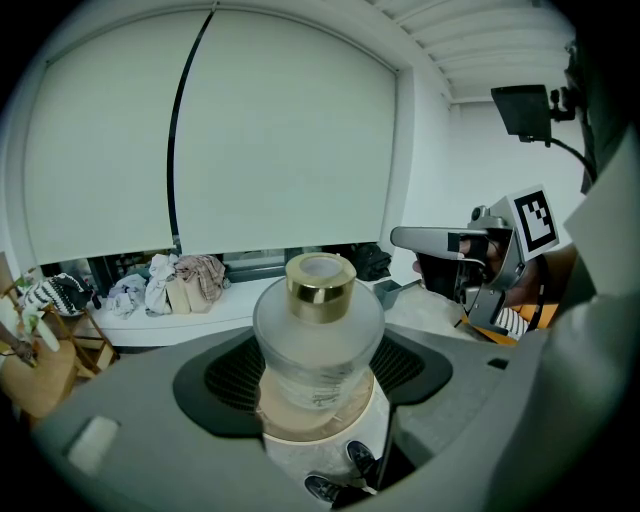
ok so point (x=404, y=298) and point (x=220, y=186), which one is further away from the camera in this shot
Point (x=404, y=298).

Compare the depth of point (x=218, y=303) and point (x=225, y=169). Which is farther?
Point (x=218, y=303).

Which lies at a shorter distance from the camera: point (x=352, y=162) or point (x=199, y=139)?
Point (x=199, y=139).

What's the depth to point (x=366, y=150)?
Approximately 1.129 m.

